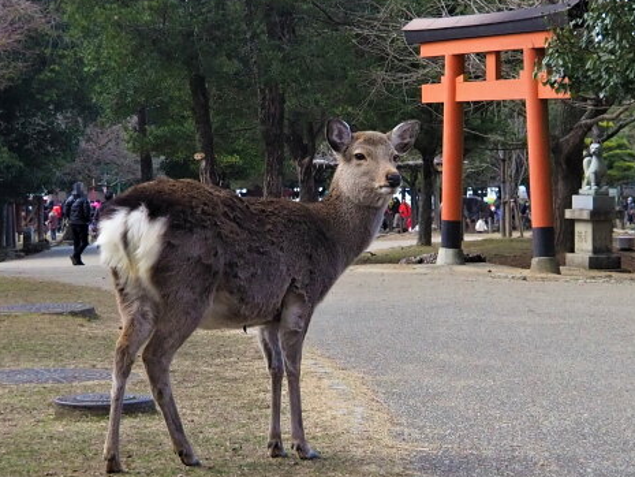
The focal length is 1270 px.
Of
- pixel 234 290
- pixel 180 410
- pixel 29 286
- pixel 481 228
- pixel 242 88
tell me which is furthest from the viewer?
pixel 481 228

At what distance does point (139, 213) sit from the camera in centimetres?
622

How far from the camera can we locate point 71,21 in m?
29.0

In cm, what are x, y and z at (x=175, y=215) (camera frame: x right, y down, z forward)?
(-71, -12, 642)

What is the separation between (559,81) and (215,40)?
9189 millimetres

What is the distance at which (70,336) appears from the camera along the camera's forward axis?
12.7 m

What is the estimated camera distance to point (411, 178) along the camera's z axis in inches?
2305

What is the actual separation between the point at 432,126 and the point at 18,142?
12.9m

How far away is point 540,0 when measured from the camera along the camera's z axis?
26.3 meters

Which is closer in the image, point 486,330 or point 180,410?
point 180,410

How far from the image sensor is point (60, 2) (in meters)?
34.1

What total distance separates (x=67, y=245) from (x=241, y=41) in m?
22.4

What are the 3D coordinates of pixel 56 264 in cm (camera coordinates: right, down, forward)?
(-611, 61, 3000)

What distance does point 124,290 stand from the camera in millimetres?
6386

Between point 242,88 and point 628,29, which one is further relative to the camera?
point 242,88

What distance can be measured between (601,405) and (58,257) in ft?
93.9

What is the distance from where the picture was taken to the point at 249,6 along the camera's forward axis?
2950 cm

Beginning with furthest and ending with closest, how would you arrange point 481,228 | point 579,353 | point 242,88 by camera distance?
point 481,228
point 242,88
point 579,353

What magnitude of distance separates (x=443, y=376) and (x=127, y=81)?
901 inches

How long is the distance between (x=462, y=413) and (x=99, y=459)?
2923 millimetres

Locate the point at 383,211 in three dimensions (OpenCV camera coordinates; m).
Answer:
(0.40, -0.17, 7.77)

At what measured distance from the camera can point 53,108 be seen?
39.2 metres

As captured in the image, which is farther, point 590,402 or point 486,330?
point 486,330
